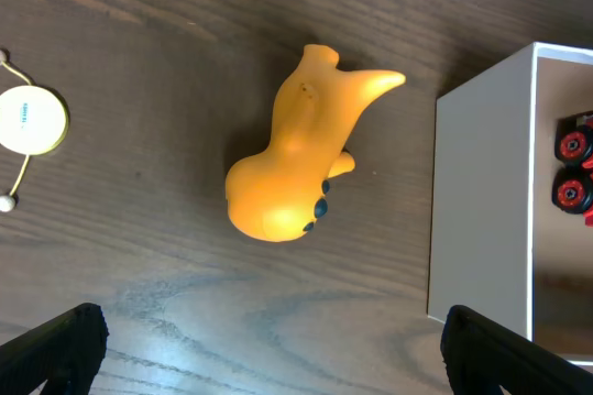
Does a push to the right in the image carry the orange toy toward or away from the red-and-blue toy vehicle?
toward
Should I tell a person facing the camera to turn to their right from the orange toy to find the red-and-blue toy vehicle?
no
